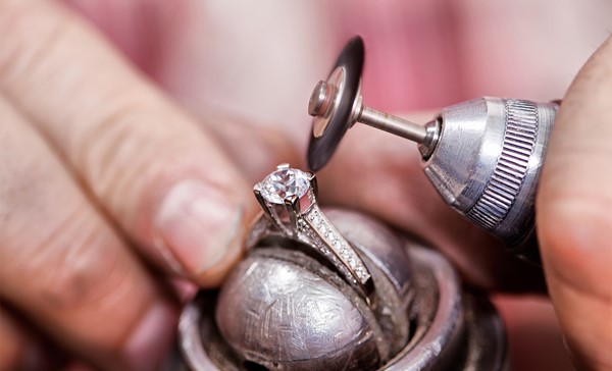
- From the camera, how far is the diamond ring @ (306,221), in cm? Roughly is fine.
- Estimated at 16 cm.
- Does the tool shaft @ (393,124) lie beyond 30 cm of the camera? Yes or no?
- no
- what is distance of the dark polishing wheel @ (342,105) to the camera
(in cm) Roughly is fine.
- The camera is 16 cm from the dark polishing wheel @ (342,105).
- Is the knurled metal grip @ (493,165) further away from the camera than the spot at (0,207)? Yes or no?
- no
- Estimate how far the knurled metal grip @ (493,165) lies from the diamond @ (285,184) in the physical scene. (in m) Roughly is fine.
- Looks like 0.03 m.
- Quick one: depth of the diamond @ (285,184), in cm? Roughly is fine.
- That's 16 cm.
